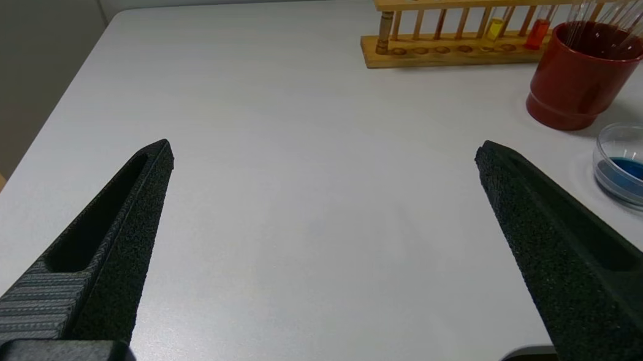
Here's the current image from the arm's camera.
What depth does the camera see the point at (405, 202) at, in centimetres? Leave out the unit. 36.7
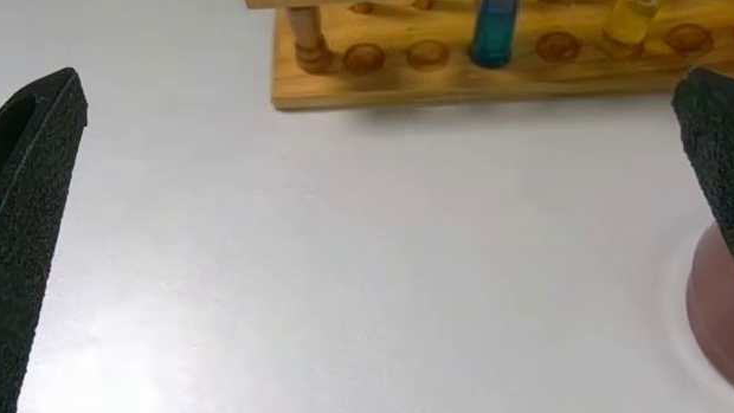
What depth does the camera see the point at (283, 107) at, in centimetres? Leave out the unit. 36.4
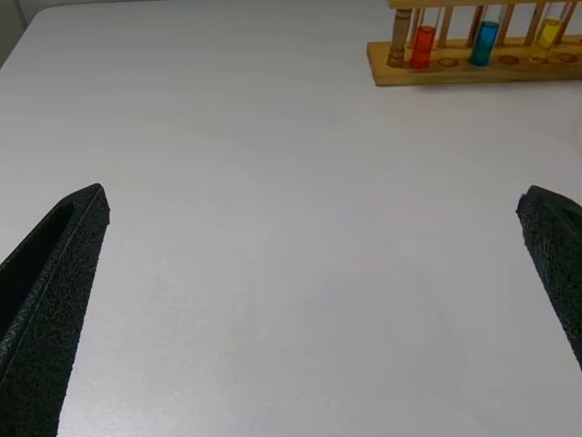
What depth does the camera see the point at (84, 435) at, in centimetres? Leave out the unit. 28.2
